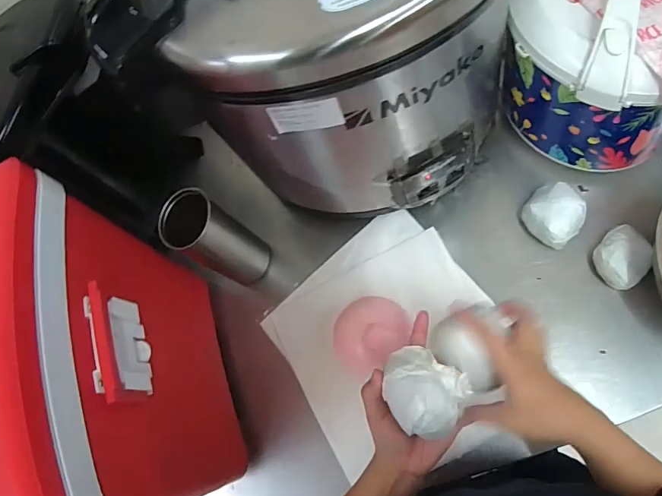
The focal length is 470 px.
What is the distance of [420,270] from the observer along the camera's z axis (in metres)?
0.583

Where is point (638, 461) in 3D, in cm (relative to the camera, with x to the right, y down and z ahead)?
(24.2, 17.7, 29.2)

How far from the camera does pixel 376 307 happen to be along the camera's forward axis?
547 millimetres

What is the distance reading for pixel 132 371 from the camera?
388 mm

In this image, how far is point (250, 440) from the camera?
603mm

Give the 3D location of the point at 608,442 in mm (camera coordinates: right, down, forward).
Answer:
(218, 160, 308)

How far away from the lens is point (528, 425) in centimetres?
34.6

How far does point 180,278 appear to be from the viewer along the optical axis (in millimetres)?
571

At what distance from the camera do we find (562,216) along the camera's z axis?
527 millimetres

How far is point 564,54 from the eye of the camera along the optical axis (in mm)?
405

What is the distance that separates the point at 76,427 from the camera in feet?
1.021

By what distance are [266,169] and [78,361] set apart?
33.1 centimetres

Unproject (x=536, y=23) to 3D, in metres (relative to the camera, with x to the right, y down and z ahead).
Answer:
(0.197, -0.242, 0.418)

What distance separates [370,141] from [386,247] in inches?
5.44
